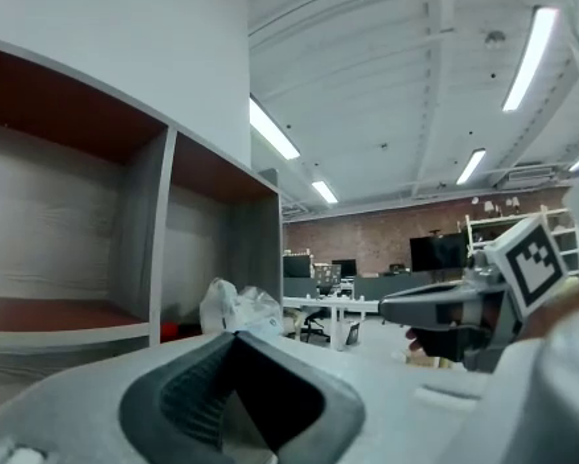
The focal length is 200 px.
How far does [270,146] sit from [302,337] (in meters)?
2.868

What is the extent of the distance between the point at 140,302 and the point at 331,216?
5.201 meters

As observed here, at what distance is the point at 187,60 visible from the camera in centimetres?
35.9

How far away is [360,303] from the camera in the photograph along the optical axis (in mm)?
2024

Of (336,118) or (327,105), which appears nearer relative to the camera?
(327,105)

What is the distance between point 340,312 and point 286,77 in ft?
9.257

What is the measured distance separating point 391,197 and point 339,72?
3.736 m

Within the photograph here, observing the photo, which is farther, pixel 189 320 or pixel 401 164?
pixel 401 164

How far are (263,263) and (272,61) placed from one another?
1937 mm

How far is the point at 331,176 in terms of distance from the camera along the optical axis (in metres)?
3.910

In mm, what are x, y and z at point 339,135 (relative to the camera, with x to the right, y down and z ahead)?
(724, -1325, 2693)

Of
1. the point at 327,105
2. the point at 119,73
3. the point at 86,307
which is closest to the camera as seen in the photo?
the point at 86,307

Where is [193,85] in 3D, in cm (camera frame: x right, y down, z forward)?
(-20.7, -35.7, 37.7)

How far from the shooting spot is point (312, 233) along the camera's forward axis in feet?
17.510

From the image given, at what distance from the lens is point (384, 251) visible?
4752mm

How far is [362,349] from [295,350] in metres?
3.094

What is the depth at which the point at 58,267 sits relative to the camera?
0.132m

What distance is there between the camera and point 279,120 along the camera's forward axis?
2306 mm

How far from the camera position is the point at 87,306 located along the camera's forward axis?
0.136m

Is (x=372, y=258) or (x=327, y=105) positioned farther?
(x=372, y=258)

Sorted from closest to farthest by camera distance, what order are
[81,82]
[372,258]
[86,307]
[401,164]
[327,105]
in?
[81,82]
[86,307]
[327,105]
[401,164]
[372,258]

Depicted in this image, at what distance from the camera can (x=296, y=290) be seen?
2449mm

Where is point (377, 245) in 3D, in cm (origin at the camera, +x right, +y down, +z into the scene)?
(211.5, 30.3, 481.6)
